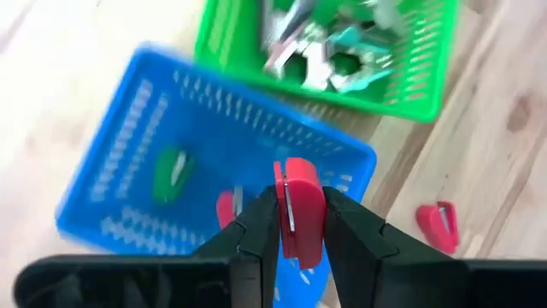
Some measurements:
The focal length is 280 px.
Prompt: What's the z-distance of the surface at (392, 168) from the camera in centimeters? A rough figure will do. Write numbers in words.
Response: twenty-three centimetres

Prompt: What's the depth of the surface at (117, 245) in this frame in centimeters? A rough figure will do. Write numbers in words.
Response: fifteen centimetres

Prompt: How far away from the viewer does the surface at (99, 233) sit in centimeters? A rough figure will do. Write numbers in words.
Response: fifteen centimetres

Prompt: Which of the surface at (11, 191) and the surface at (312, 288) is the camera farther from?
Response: the surface at (11, 191)

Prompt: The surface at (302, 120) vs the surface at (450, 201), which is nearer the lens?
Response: the surface at (302, 120)

